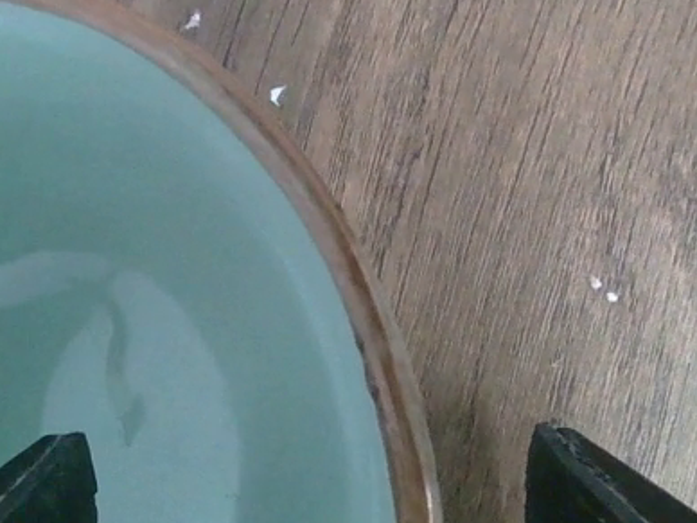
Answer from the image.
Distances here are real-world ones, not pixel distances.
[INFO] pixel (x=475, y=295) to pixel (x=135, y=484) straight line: 7.1 cm
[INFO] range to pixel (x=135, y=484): 13.0 cm
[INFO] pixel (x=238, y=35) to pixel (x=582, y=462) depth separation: 5.2 cm
